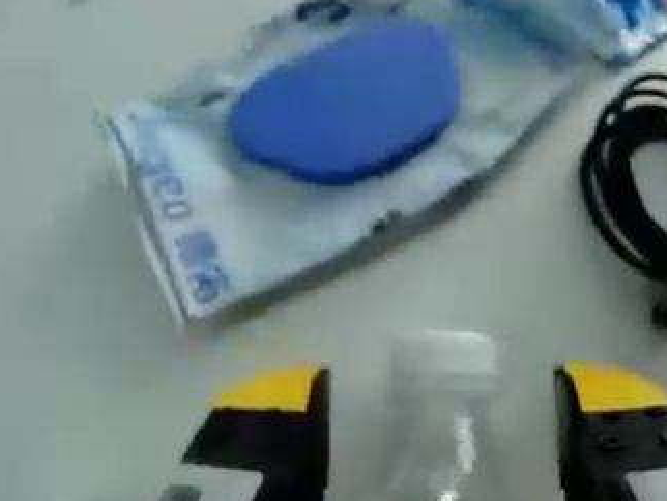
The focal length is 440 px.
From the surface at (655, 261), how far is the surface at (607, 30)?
That's roughly 12.9 centimeters.
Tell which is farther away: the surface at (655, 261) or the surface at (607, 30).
I think the surface at (607, 30).
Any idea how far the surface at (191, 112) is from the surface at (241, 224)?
Roughly 6.1 centimeters.
